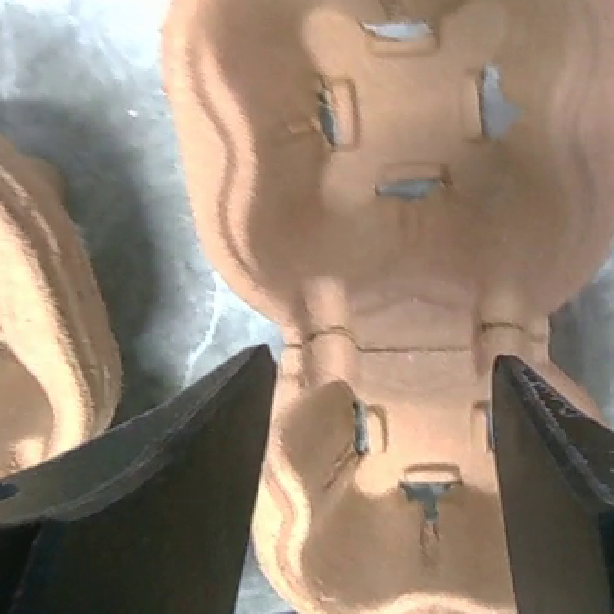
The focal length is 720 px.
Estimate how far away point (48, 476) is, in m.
0.082
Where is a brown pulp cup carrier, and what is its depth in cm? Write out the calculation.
Pixel: (348, 21)
Opposite edges: (214, 261), (600, 261)
Size in the image = 600 - 214 = 386 px
Actual size ~ 9.5 cm
Distance from the camera = focal length * actual size / size in the image = 720 * 9.5 / 386 = 17.7 cm
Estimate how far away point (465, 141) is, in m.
0.207
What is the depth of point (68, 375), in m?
0.176
